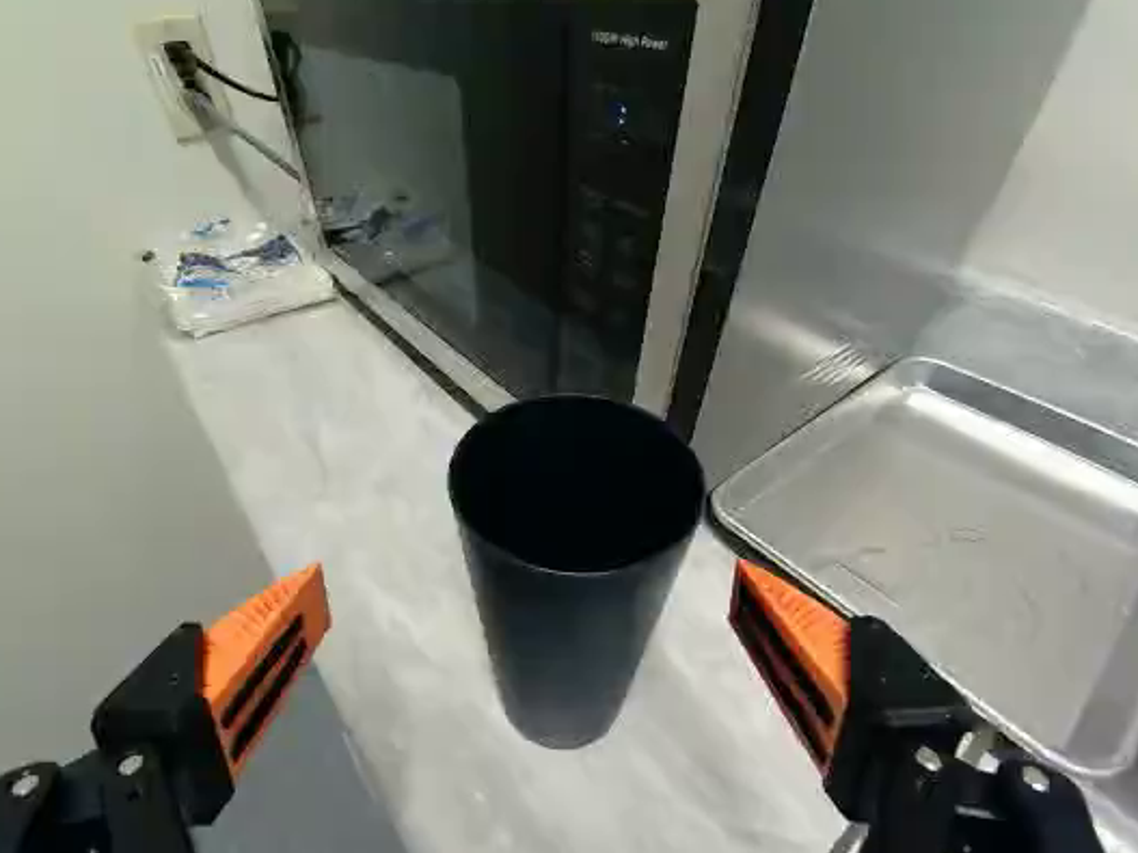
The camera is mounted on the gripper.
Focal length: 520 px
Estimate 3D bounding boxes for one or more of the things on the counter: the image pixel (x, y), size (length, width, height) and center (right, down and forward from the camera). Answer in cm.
- black cup: [577, 517], [8.8, 8.7, 17.1], [-0.1, 8.3, 23.7] cm

